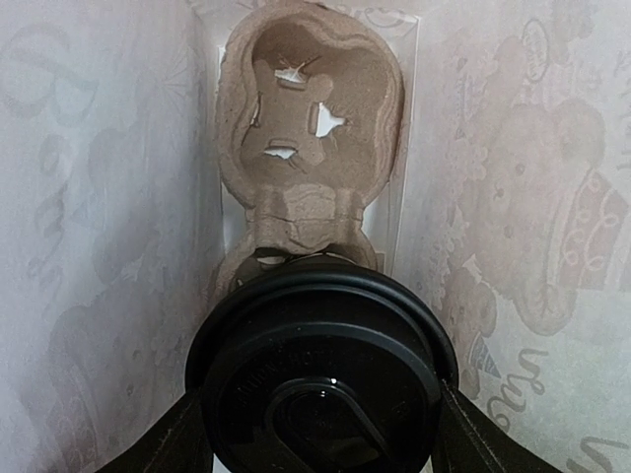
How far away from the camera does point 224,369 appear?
0.261 feet

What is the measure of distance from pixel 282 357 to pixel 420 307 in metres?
0.042

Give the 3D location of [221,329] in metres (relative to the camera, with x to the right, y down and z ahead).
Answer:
(-0.028, 0.027, 0.092)

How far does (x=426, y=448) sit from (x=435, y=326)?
3.8cm

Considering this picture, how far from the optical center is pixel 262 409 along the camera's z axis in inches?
3.23

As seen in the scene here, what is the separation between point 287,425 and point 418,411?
0.036 m

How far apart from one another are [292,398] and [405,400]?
0.100 feet

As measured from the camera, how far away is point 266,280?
0.091 metres

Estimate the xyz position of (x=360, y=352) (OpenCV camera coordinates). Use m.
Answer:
(0.011, 0.029, 0.080)

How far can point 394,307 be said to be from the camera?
0.304ft

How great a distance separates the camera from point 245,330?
3.24 inches

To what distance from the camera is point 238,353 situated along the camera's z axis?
0.079 m

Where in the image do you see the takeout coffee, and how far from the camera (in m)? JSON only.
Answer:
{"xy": [320, 379], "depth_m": 0.081}

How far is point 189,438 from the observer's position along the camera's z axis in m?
0.076

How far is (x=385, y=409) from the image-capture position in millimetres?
82

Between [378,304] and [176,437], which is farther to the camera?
[378,304]

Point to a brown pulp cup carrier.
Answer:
(311, 108)
